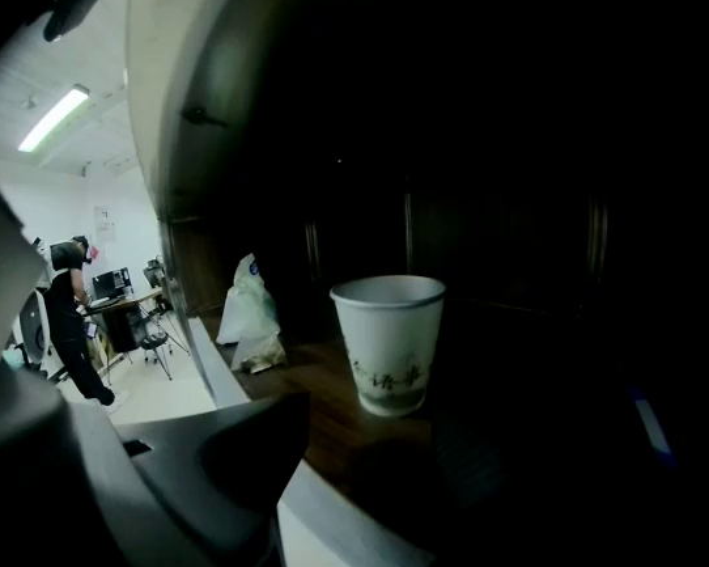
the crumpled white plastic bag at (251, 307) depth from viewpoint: 0.238 meters
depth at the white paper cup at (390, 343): 0.088 meters
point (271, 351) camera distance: 0.192 meters
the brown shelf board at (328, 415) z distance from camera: 0.117 meters
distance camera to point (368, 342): 0.092 meters
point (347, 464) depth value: 0.081 meters
